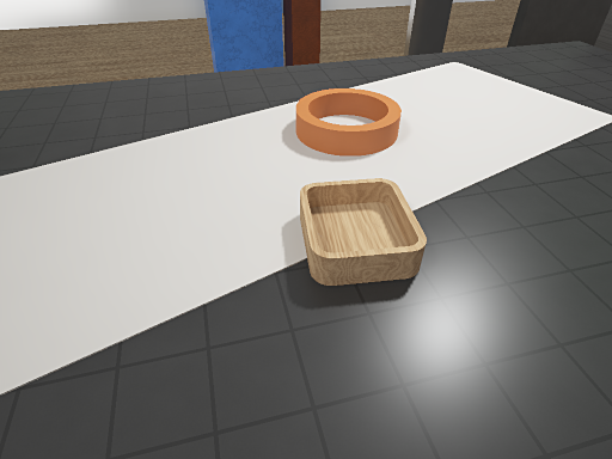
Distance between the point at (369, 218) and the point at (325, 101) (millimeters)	180 mm
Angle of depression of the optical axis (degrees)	40 degrees
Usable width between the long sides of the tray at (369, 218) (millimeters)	61 mm
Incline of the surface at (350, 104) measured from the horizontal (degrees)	90 degrees
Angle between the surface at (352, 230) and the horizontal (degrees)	0 degrees
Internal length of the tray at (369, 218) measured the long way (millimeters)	69 mm
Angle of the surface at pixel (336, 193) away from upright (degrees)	0 degrees
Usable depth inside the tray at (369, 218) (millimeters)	18 mm
